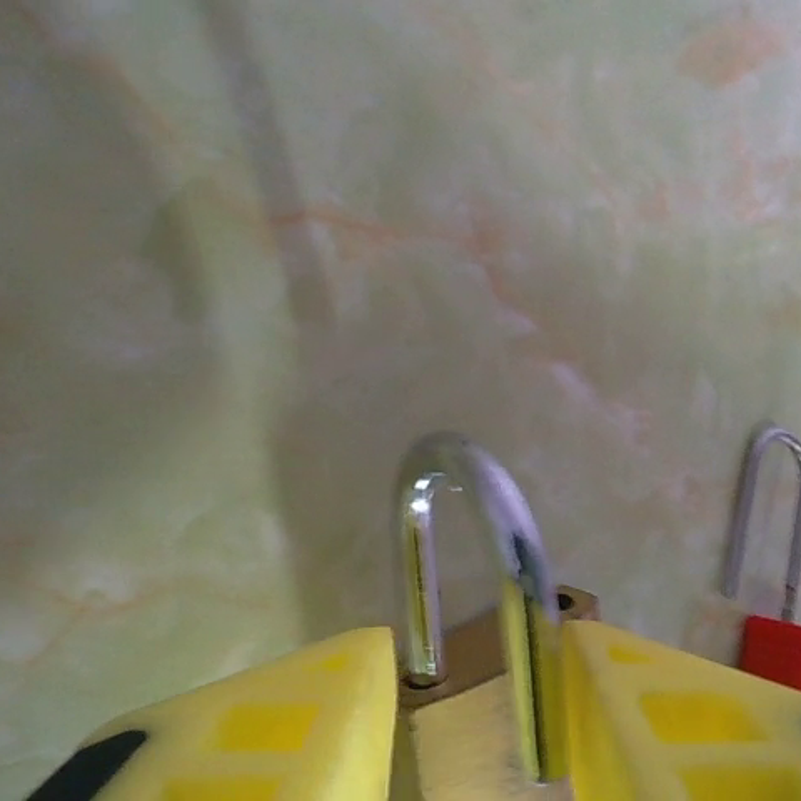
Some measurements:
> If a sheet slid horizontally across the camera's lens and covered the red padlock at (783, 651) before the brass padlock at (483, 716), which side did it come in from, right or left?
right
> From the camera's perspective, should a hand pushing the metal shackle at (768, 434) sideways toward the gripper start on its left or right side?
right
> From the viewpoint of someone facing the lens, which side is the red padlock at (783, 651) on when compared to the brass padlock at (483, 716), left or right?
left
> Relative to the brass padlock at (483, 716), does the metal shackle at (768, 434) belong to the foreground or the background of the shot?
the background
